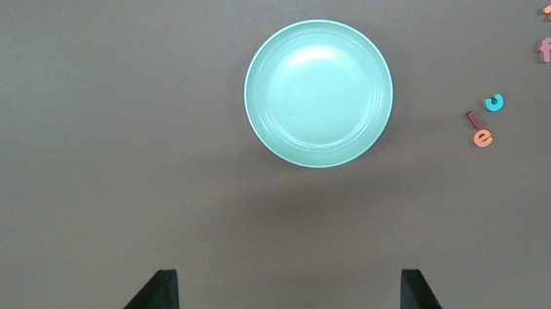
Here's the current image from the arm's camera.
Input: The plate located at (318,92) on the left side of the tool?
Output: nope
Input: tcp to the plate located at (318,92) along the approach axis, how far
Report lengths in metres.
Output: 0.363
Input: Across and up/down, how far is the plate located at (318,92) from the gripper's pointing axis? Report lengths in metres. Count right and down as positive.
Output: (0.015, -0.089)
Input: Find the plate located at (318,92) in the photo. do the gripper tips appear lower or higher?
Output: lower
